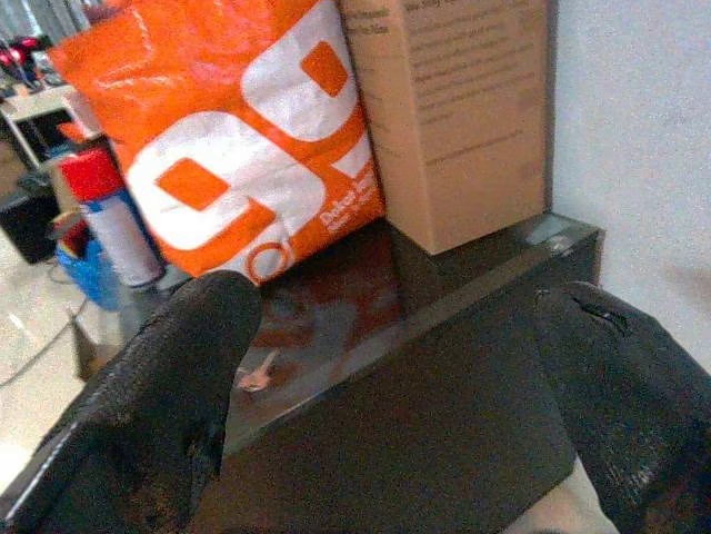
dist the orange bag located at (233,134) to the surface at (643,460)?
49.5 cm
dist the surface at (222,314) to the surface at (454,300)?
43.3 cm
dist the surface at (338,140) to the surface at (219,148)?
14.3 cm
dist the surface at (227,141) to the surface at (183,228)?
11.2 cm
